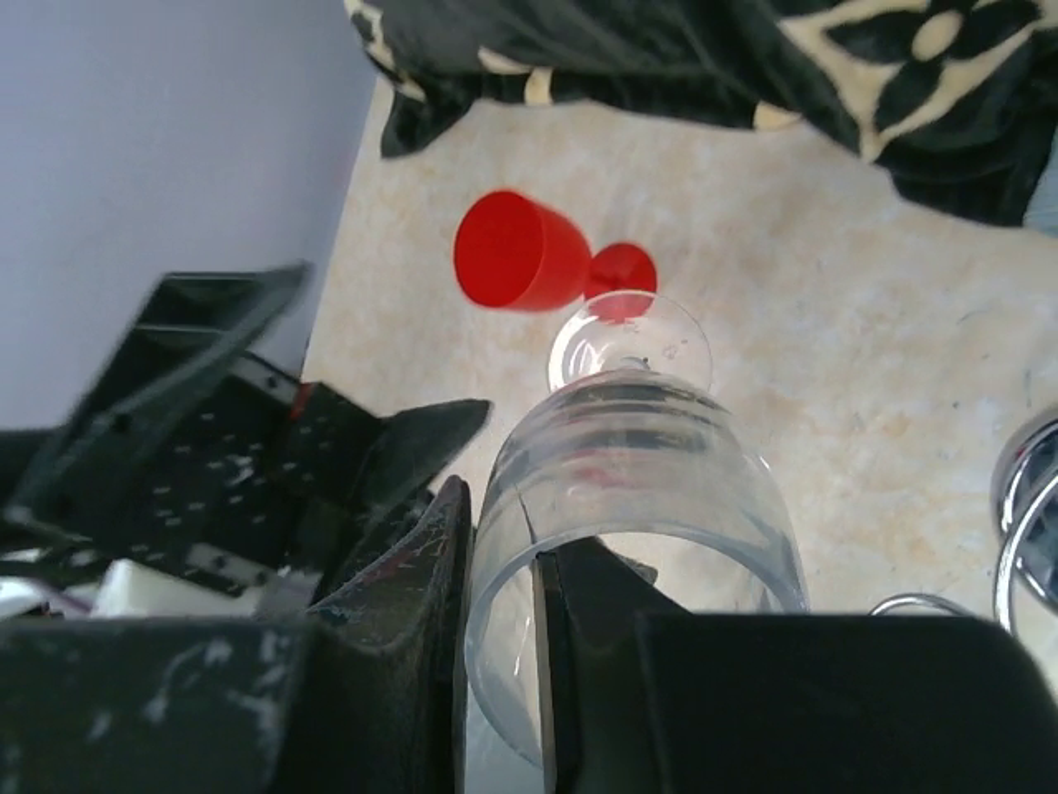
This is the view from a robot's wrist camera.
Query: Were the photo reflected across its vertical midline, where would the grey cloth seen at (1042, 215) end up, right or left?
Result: Left.
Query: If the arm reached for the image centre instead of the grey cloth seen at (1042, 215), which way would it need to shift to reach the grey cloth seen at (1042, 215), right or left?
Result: Right.
